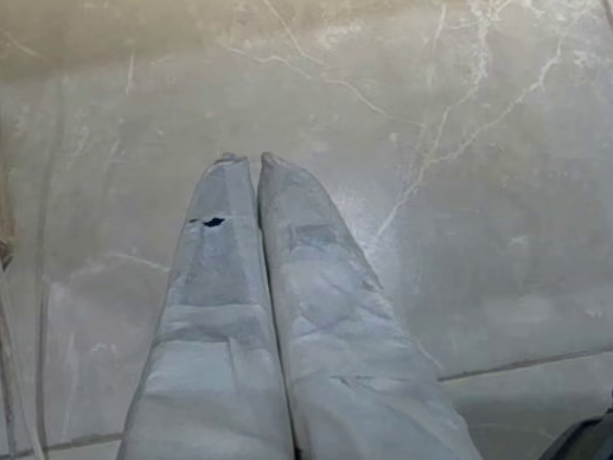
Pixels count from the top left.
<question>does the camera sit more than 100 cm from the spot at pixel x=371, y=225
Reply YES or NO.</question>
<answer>NO</answer>
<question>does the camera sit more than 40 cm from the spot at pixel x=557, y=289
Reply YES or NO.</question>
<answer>YES</answer>
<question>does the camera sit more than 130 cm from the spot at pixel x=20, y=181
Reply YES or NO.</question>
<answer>NO</answer>
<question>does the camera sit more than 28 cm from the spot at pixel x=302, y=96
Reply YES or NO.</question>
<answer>YES</answer>
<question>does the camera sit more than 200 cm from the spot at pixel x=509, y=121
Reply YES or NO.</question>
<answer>NO</answer>
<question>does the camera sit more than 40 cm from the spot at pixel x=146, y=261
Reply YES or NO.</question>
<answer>YES</answer>
